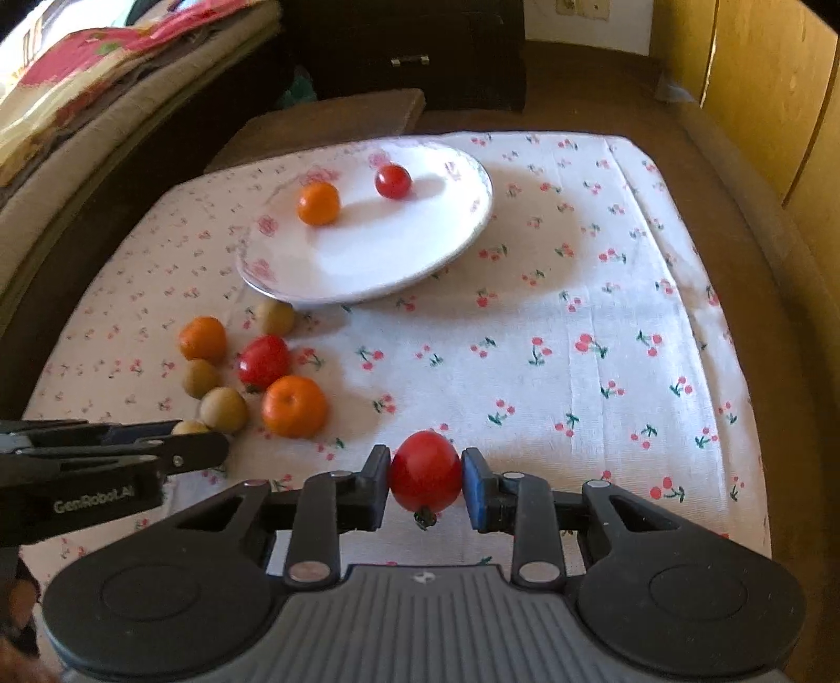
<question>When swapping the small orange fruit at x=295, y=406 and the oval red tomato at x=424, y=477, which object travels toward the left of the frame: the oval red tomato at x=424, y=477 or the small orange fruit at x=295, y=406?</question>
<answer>the oval red tomato</answer>
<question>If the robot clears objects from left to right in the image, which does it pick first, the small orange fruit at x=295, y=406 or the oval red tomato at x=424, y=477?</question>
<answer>the small orange fruit</answer>
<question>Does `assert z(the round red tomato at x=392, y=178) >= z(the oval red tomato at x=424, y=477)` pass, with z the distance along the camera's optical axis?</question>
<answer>yes</answer>
